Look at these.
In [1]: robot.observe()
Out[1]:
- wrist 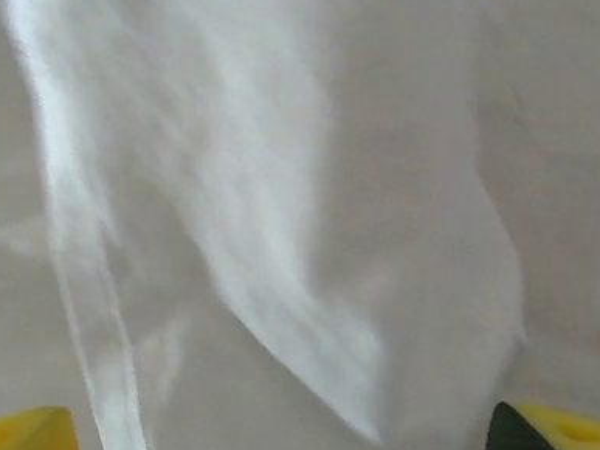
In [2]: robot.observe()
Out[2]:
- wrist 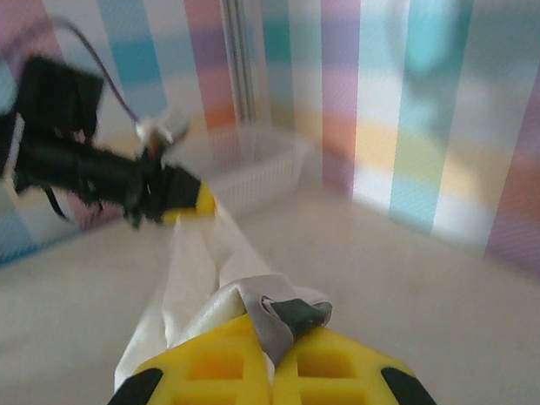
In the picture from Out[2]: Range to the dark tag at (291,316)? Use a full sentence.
The distance from the camera to the dark tag at (291,316) comes out to 3.0 inches.
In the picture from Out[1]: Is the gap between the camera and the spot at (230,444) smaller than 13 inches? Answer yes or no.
yes
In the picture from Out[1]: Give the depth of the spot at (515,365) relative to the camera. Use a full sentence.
The photo places the spot at (515,365) at a depth of 11.7 inches.
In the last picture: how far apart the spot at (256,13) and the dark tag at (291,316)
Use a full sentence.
Between the spot at (256,13) and the dark tag at (291,316), the distance is 31.5 inches.
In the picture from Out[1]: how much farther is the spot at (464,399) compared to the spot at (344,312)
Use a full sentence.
Relative to the spot at (344,312), the spot at (464,399) is further back by 3.3 inches.
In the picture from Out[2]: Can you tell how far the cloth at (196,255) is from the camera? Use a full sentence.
Measured from the camera, the cloth at (196,255) is 14.0 inches away.
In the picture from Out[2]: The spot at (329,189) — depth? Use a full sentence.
The spot at (329,189) sits 29.6 inches from the camera.
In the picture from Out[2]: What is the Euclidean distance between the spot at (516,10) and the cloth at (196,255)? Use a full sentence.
In the real scene, the spot at (516,10) and the cloth at (196,255) are separated by 18.1 inches, point to point.
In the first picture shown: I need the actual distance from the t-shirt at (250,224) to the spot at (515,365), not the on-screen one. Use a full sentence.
The actual distance between the t-shirt at (250,224) and the spot at (515,365) is close to 6.9 inches.
